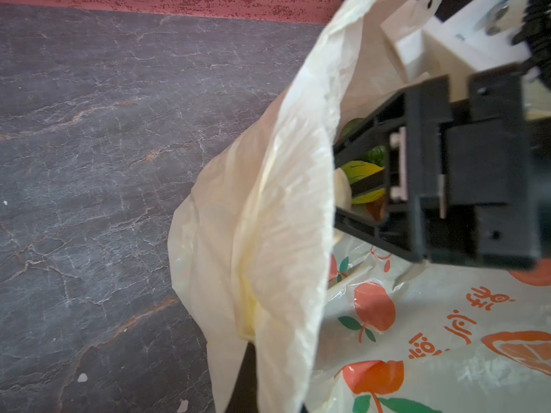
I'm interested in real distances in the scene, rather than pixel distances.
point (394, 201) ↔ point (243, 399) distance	9 centimetres
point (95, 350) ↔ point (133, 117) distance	26 centimetres
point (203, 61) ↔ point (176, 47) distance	6 centimetres
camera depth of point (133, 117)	31 centimetres
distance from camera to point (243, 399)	6 centimetres
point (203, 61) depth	40 centimetres
